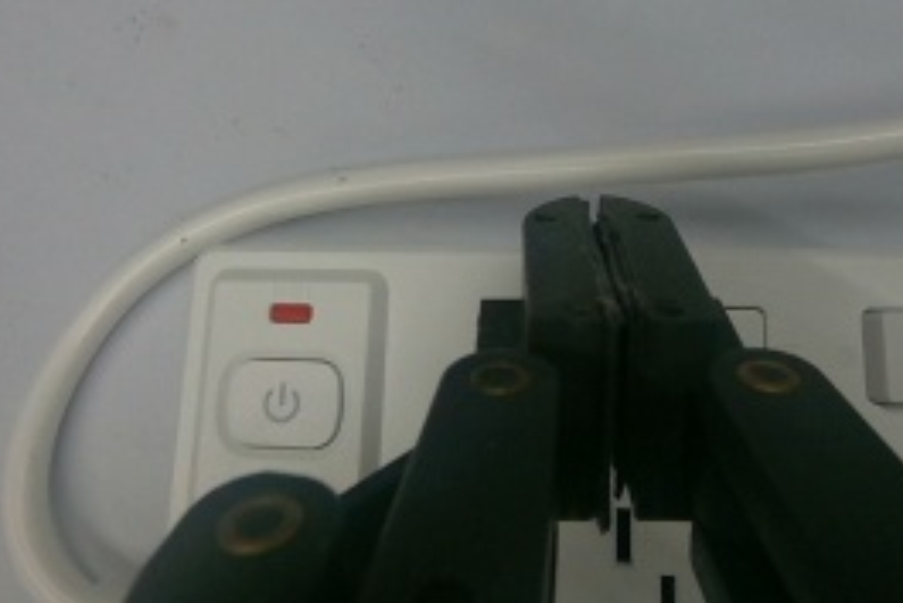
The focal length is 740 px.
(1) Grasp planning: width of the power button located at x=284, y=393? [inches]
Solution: It's about 0.7 inches across.
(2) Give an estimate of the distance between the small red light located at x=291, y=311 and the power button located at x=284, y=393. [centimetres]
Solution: Around 1.2 centimetres.
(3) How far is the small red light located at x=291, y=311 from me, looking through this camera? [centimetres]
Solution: I'd say 11.1 centimetres.
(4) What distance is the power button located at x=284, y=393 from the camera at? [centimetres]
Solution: The camera is 10.9 centimetres from the power button located at x=284, y=393.
